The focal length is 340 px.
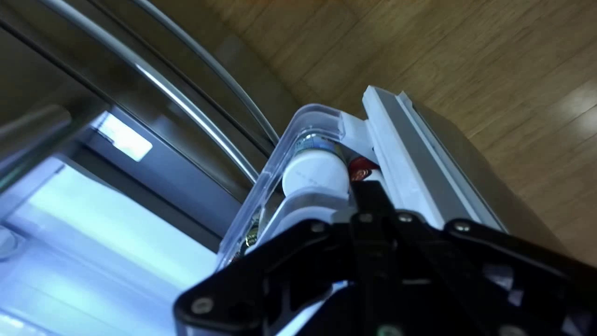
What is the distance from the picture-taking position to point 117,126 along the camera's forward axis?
556 millimetres

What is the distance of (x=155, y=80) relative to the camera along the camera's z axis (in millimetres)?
557

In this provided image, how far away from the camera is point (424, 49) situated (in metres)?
1.224

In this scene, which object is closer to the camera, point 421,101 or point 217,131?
point 217,131

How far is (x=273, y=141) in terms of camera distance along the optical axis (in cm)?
87.2

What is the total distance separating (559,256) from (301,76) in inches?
48.48

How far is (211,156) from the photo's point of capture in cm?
63.1

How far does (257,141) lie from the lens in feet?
2.735

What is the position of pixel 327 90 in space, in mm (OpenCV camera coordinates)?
(99, -299, 1300)

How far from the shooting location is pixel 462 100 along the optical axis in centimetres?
132.2

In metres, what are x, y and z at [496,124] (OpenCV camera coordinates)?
(0.780, -0.180, 1.371)

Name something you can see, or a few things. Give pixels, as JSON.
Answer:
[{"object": "white-lidded tub", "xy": [315, 174]}]

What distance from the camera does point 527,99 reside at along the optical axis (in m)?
1.321

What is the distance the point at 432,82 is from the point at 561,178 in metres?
0.769

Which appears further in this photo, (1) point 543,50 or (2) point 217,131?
(1) point 543,50

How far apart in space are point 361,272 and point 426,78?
1319mm

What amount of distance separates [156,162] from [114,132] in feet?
0.266

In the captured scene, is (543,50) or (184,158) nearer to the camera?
(184,158)
